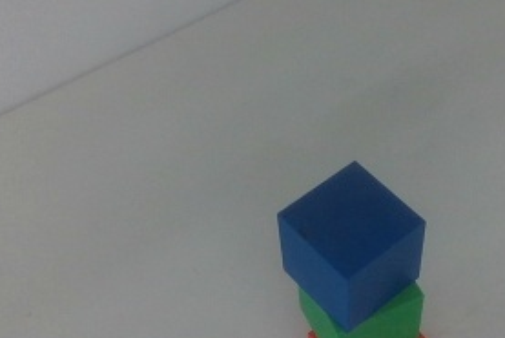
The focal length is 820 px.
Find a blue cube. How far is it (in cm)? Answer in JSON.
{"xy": [350, 227], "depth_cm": 37.6}
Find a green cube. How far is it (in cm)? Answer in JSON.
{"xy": [383, 335], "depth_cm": 42.5}
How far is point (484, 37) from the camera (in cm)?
68.6
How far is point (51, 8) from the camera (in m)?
0.602
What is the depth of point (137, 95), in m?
0.677
